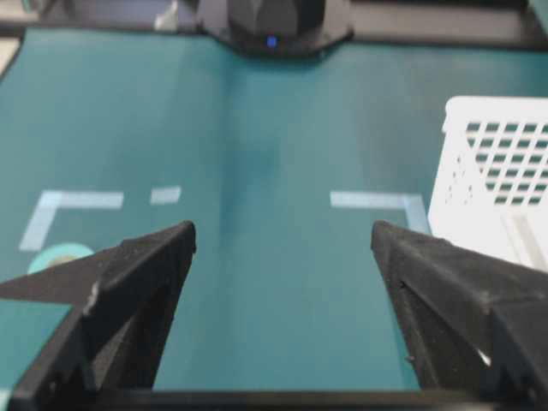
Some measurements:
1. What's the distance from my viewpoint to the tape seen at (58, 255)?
454 millimeters
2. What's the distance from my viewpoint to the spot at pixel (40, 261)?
449 millimeters
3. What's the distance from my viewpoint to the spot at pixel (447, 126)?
443 millimeters
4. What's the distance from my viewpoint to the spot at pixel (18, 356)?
78 millimeters
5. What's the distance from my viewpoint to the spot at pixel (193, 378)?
397 millimeters
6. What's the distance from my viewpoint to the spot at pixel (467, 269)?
106 millimeters
